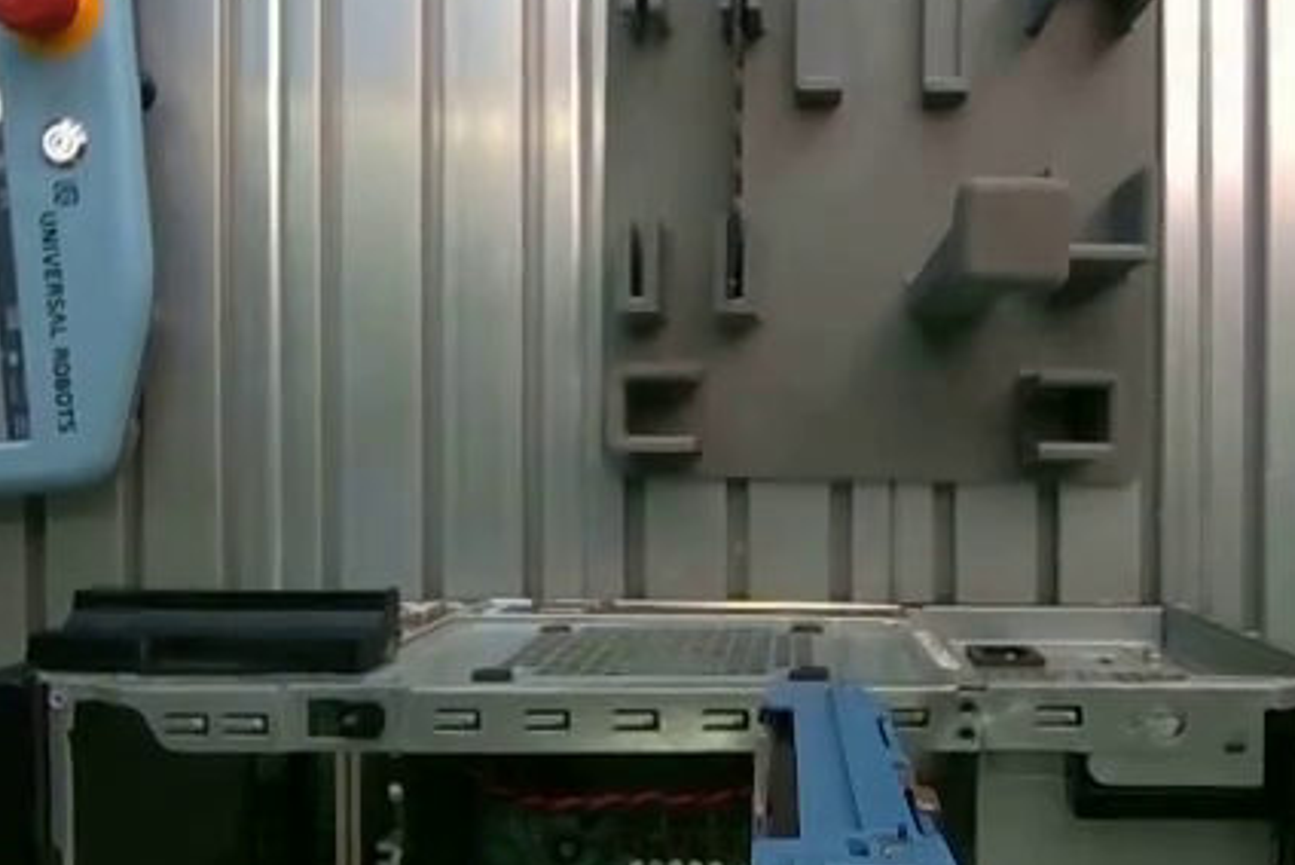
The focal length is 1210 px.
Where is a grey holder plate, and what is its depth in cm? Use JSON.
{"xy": [881, 117], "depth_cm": 45.2}
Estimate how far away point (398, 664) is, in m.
0.333
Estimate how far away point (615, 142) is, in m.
0.456
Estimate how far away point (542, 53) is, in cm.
46.3
